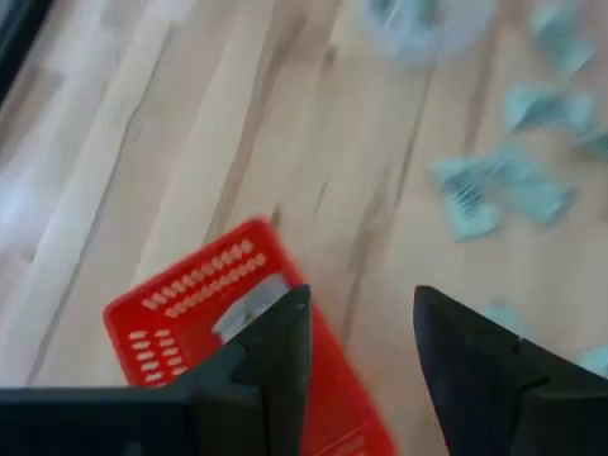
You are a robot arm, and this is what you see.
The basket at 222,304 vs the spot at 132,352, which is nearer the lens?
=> Of the basket at 222,304 and the spot at 132,352, the lower depth value goes to the spot at 132,352.
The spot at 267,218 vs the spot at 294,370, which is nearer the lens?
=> Of the spot at 267,218 and the spot at 294,370, the lower depth value goes to the spot at 294,370.
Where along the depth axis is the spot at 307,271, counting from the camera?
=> The z-distance from the camera to the spot at 307,271 is 290 mm.
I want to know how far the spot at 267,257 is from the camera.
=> In this image, the depth of the spot at 267,257 is roughly 280 mm.
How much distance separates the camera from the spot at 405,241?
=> The camera's distance to the spot at 405,241 comes out to 283 mm.
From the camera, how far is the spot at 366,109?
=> Measured from the camera, the spot at 366,109 is 316 mm away.
